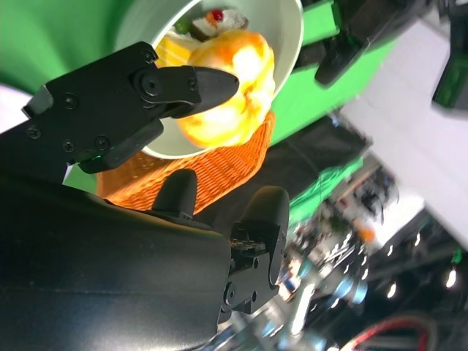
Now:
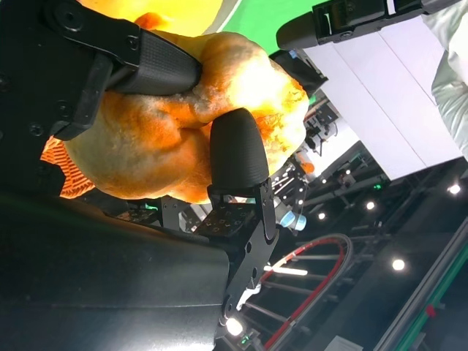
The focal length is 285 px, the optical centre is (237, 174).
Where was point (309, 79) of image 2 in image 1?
[353, 144]
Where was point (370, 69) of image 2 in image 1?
[422, 132]
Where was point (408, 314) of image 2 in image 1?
out of view
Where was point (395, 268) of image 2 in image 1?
out of view
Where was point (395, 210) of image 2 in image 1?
out of view
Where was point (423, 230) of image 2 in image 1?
out of view
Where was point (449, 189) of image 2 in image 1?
out of view
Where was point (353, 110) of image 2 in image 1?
[410, 173]
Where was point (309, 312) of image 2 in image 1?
out of view
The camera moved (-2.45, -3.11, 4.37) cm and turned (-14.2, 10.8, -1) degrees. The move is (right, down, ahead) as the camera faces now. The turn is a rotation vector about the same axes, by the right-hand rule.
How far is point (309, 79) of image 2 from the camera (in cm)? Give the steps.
Match in image 1: (353, 144)
Lens distortion: small
With the camera's turn undone = (353, 144) rotated by (14.2, -10.8, 1) degrees = (300, 75)
Disparity in x = 300 - 309 = -9 px, too small to triangulate
Depth ~ 119.0 cm
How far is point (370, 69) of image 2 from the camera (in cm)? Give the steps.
Match in image 1: (422, 132)
Lens distortion: small
With the camera's turn undone = (422, 132) rotated by (14.2, -10.8, 1) degrees = (363, 66)
Disparity in x = 363 - 370 = -7 px, too small to triangulate
Depth ~ 234.8 cm
